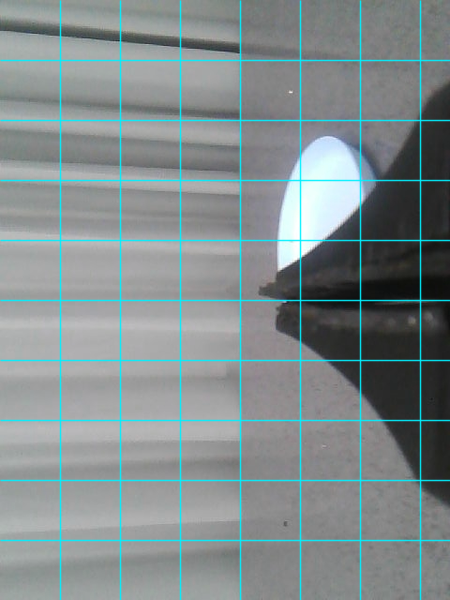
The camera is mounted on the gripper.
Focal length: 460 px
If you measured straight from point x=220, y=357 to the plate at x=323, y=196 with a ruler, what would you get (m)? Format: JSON {"estimate_m": 0.394}
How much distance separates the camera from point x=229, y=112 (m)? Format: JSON {"estimate_m": 0.820}
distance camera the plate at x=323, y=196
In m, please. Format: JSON {"estimate_m": 0.450}
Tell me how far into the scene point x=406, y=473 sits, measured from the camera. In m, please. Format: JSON {"estimate_m": 0.318}
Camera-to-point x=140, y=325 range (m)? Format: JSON {"estimate_m": 0.740}
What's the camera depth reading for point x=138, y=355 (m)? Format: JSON {"estimate_m": 0.751}
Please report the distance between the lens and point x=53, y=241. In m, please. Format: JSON {"estimate_m": 0.718}
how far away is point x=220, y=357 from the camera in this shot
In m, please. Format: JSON {"estimate_m": 0.778}
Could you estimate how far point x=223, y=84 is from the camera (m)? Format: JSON {"estimate_m": 0.799}
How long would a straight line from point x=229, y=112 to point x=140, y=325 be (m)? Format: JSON {"estimate_m": 0.407}
